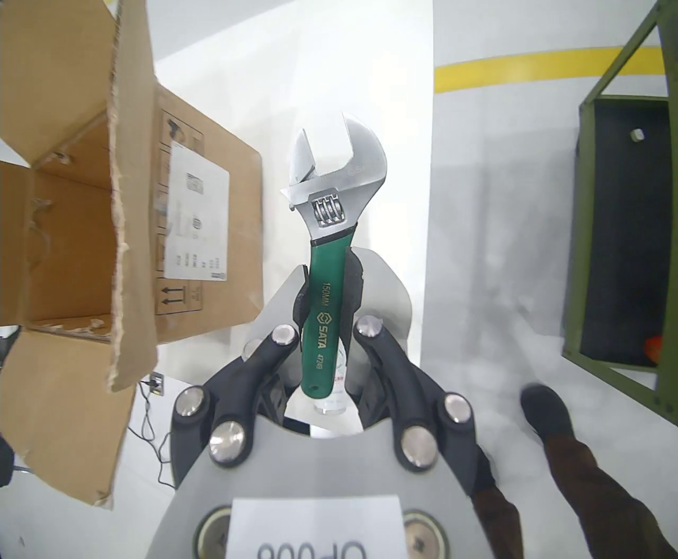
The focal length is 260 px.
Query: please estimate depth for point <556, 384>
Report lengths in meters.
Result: 0.686 meters.
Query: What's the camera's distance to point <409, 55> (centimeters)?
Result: 28.4 centimeters.
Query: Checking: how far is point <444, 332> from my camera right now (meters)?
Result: 0.801 meters.
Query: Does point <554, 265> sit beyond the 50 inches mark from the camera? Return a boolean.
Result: False
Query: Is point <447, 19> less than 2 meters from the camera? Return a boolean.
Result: True
